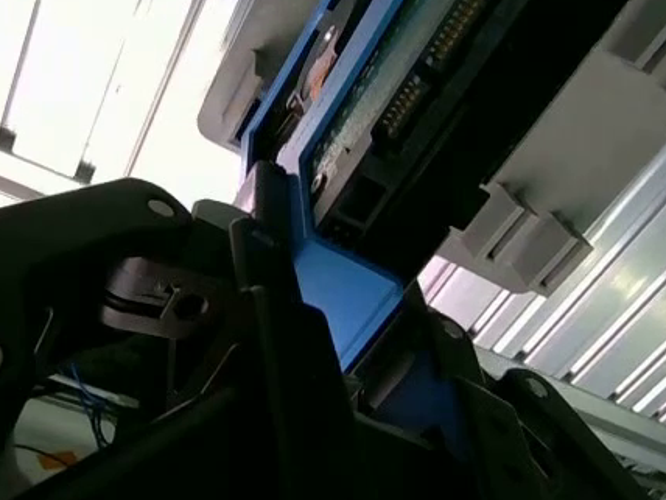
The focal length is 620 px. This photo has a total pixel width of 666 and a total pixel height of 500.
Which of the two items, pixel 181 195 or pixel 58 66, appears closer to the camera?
pixel 58 66

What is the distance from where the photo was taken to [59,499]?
0.059 meters

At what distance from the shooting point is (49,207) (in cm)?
9.4

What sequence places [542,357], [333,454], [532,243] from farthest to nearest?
[542,357], [532,243], [333,454]

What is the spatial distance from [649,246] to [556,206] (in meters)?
0.068

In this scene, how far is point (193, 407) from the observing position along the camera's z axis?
0.080m

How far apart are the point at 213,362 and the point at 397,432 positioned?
30mm

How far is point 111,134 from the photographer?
0.958 ft

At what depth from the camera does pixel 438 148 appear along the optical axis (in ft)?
0.381

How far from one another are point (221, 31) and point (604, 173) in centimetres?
20.2

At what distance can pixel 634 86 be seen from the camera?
0.303 meters

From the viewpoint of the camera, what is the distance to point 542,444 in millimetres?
112

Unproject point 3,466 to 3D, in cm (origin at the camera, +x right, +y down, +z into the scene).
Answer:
(-3.7, 2.5, 6.5)

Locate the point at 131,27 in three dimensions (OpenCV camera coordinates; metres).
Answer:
(-0.089, -0.099, 0.269)

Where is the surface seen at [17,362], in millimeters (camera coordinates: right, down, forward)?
(-36, 13, 66)

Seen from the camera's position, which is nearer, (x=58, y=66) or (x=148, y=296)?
(x=148, y=296)

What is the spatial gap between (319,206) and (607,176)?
0.245 meters

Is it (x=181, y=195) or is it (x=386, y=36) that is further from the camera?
(x=181, y=195)

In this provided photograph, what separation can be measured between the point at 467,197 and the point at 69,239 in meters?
0.072

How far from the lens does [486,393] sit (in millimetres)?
104

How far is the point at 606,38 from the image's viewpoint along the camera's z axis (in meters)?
0.291

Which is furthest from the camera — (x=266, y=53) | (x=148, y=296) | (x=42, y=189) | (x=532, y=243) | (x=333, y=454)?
(x=532, y=243)

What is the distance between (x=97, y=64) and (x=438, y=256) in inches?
7.75
